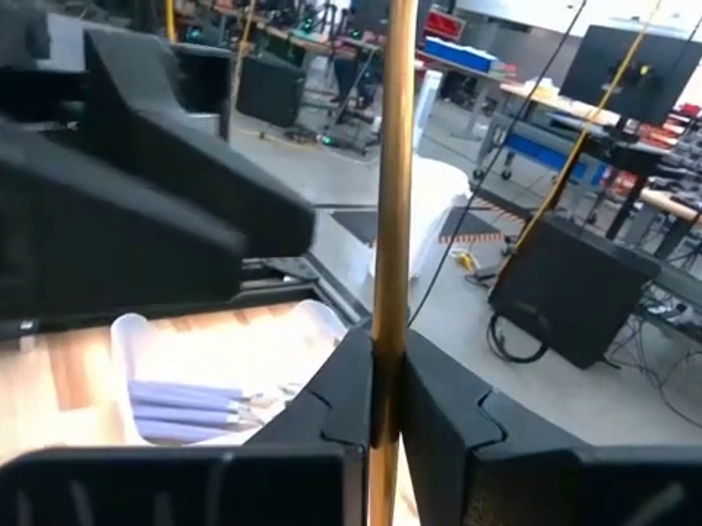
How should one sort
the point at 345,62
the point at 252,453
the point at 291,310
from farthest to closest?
the point at 345,62 → the point at 291,310 → the point at 252,453

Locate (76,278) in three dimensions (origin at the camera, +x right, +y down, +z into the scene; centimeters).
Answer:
(-4.9, 0.3, 8.3)

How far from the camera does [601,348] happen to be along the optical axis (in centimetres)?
215.2

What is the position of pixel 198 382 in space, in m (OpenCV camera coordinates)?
(-0.141, 0.110, 0.436)

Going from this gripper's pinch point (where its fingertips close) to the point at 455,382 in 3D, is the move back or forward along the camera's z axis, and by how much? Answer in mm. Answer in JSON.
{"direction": "back", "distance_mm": 31}

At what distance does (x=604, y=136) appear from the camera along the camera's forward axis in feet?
8.450

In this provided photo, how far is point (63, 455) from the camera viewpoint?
3.5 centimetres

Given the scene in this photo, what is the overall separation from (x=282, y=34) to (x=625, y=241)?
3384mm

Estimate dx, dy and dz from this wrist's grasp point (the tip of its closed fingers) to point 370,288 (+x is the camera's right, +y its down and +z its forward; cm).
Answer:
(8.5, 10.5, 220.5)

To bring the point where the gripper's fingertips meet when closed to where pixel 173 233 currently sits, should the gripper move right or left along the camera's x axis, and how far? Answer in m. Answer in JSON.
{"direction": "left", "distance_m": 0.039}

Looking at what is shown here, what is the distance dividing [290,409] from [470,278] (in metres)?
2.788

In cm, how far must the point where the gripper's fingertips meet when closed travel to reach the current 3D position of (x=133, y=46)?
10.1

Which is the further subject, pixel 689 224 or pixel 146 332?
pixel 689 224

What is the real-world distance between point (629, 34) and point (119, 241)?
10.090 ft

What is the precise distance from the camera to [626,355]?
2.491 meters

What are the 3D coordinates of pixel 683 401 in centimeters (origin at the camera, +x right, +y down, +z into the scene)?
(158.5, 65.8, 226.7)

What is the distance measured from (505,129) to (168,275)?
4.891 m

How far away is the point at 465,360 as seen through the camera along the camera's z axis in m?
2.025

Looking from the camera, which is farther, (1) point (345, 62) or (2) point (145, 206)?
(1) point (345, 62)

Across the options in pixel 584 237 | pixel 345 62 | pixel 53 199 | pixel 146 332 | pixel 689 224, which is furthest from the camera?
pixel 345 62

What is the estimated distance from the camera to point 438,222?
2223 mm

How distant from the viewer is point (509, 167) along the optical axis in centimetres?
481.7

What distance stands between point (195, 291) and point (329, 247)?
98.18 inches

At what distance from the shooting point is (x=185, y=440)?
0.374 metres

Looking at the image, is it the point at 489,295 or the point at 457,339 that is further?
the point at 489,295

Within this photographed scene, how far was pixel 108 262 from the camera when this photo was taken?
0.268ft
